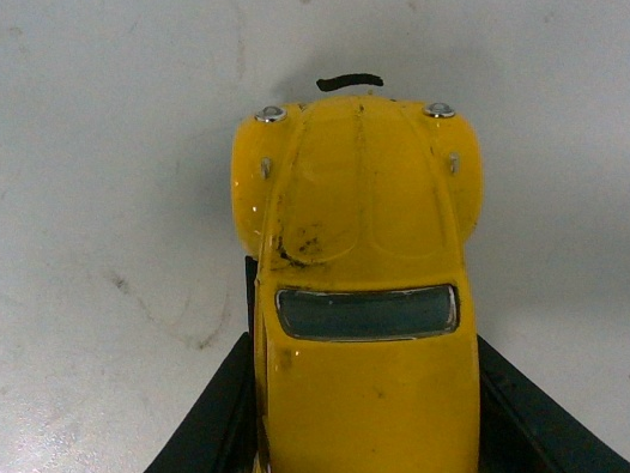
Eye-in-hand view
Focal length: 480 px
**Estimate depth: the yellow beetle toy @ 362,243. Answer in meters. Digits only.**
0.080

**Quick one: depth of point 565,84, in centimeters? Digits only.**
11.6

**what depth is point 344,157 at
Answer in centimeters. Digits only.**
8.2

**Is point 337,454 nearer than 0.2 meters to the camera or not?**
Yes

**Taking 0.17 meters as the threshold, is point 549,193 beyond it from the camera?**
No

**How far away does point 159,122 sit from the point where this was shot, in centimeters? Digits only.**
10.2

